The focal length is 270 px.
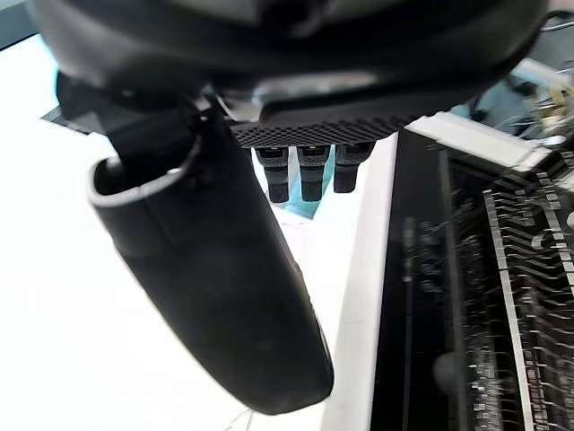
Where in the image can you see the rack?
(511,270)

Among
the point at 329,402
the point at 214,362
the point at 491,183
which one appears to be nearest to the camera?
the point at 214,362

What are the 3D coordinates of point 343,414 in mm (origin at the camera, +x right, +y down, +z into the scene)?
(41, 154, 213)

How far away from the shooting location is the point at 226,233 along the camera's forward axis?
55 mm

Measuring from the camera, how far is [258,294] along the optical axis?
0.204 feet

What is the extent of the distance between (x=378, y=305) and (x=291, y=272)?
0.234m

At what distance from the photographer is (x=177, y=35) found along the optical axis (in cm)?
4.1

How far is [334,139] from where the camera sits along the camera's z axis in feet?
0.287

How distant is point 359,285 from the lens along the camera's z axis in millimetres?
280

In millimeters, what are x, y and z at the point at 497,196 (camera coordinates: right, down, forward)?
(356, -37, 465)

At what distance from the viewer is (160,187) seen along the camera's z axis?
0.048 m

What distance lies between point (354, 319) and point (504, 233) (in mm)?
328

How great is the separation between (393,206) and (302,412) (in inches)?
10.13

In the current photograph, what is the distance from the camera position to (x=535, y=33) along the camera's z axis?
0.048 meters

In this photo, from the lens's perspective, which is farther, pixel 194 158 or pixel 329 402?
pixel 329 402

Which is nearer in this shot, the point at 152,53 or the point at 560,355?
the point at 152,53

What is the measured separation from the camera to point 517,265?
39.2cm

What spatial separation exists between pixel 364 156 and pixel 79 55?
11.0cm
